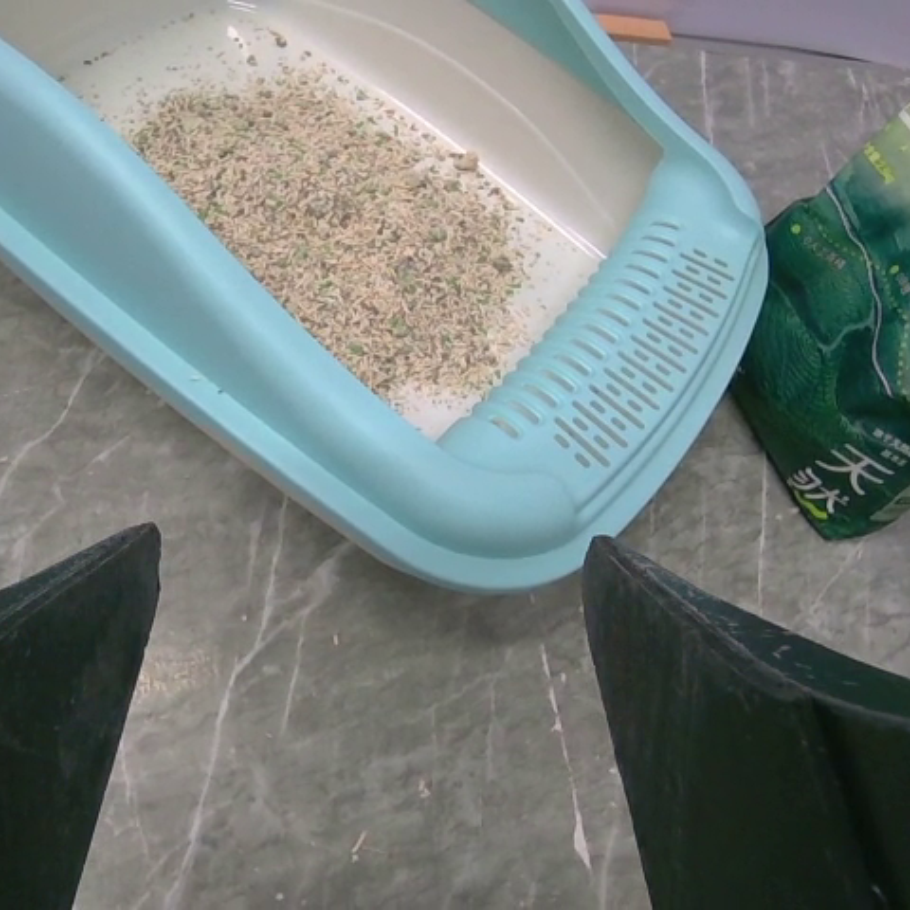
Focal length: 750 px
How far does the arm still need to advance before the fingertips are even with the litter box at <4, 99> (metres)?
Approx. 0.200 metres.
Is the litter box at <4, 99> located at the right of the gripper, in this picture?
No.
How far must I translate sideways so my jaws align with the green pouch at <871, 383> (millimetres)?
Right by 251 millimetres.
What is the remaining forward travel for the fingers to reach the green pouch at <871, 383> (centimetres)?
Approx. 19.8 centimetres.
